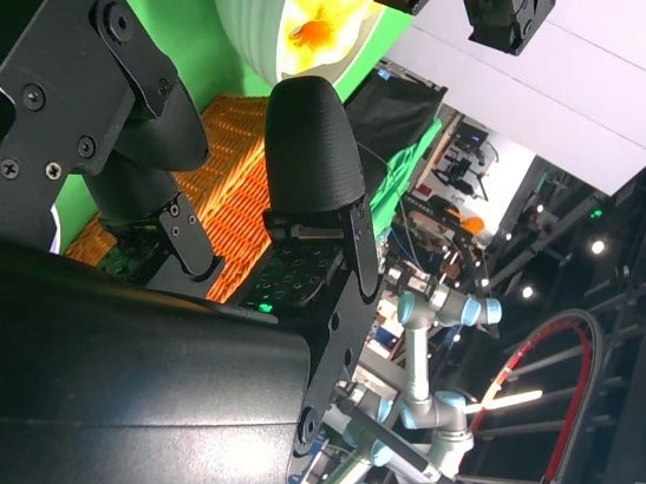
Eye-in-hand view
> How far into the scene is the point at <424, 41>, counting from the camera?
2.44m
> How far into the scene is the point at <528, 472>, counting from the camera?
4.10m
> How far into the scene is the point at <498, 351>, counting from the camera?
5.33m
